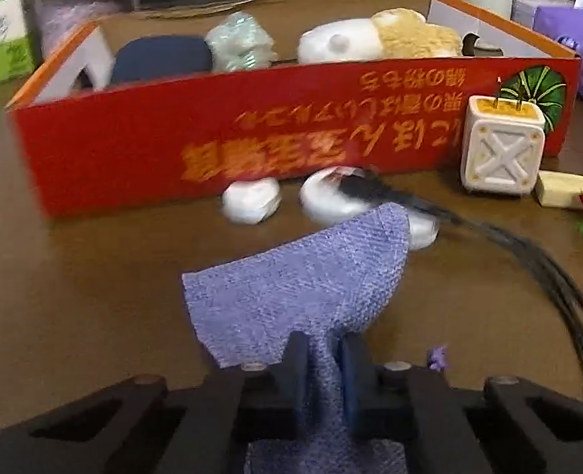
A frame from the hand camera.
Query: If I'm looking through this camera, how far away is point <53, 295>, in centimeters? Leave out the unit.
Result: 20.6
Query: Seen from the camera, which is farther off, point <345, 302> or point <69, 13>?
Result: point <69, 13>
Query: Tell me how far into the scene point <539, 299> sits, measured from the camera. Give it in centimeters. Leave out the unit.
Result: 18.8
